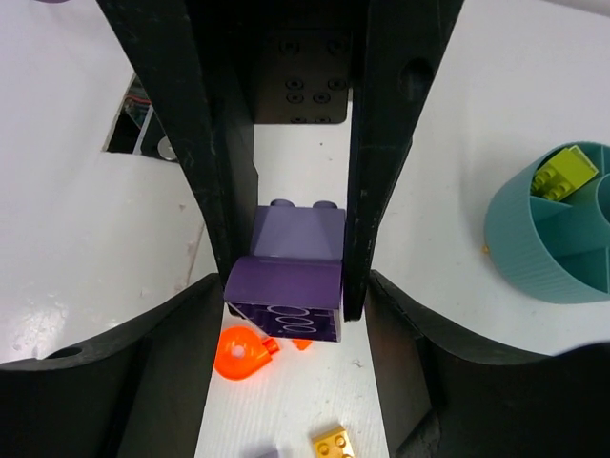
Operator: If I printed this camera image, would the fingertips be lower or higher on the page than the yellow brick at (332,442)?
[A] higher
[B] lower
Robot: [A]
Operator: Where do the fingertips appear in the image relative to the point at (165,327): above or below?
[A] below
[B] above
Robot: [B]
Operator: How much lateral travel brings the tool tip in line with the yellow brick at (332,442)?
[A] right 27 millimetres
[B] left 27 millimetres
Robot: [A]
